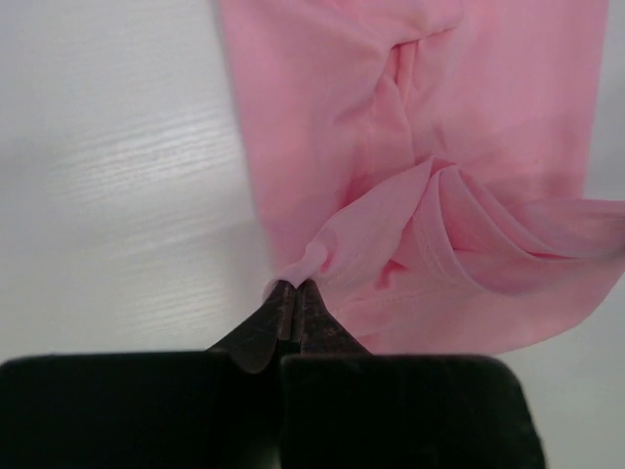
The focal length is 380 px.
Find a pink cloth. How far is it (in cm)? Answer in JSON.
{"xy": [417, 129], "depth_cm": 22.0}
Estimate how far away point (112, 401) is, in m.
0.031
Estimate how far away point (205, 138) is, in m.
0.218
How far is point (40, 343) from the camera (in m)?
0.238
